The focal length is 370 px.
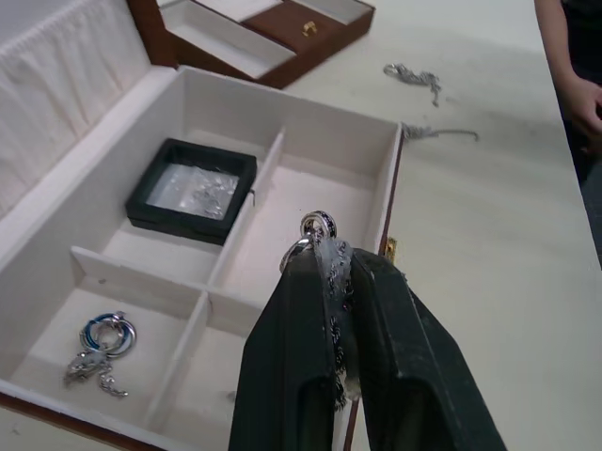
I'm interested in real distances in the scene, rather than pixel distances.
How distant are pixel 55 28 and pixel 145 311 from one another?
158mm

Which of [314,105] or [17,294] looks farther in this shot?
[314,105]

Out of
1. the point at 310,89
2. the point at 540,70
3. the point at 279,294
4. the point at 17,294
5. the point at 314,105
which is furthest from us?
the point at 540,70

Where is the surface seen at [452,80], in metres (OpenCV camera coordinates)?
(0.166, -0.156, 0.401)

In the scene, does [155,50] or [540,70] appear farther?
[540,70]

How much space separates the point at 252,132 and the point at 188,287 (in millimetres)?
138

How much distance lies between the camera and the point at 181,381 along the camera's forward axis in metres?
0.182

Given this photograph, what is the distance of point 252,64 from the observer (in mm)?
364

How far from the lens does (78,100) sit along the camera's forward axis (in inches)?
8.26

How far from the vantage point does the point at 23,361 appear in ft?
0.588

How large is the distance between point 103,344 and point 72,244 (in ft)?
0.179

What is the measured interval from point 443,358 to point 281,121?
23.2 centimetres

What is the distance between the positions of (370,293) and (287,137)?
0.219 m

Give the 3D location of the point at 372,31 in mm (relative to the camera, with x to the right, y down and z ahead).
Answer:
(89, -235, 451)

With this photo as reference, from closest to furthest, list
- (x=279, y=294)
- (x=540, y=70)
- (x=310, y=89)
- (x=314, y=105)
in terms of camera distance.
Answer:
(x=279, y=294) → (x=314, y=105) → (x=310, y=89) → (x=540, y=70)

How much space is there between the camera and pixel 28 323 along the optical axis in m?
0.177

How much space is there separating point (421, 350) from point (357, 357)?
2.0 cm

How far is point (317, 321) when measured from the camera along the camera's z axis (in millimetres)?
65

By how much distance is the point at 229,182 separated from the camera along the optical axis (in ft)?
0.856

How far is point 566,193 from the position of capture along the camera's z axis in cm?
30.9

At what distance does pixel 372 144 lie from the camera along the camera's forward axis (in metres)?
0.263

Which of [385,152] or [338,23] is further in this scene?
[338,23]

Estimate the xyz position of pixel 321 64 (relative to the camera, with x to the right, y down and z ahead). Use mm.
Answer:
(22, -170, 394)
